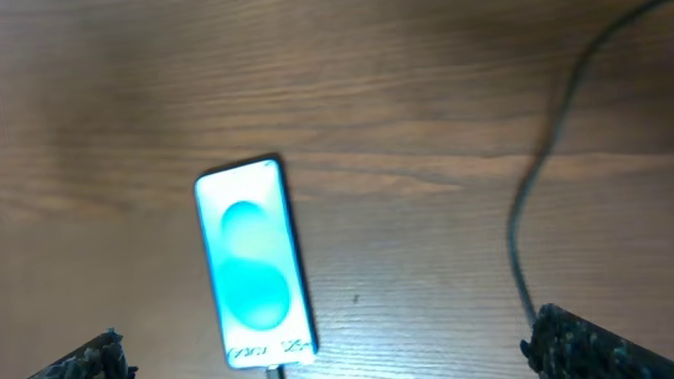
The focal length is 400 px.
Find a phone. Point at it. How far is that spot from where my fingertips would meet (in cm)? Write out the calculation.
Where the fingertips would meet: at (311, 356), depth ≈ 9.5 cm
Phone: at (257, 273), depth ≈ 31.4 cm
Forward = object depth − fingertip depth = 31.4 − 9.5 = 21.9 cm
Right of the fingertips ≈ -4.3 cm
Down from the fingertips ≈ 1.6 cm
Total distance = √(forward² + right² + down²) = √(21.9² + (-4.3)² + 1.6²) = 22.4 cm
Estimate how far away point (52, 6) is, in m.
0.386
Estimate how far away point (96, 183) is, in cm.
36.7
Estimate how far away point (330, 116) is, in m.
0.310
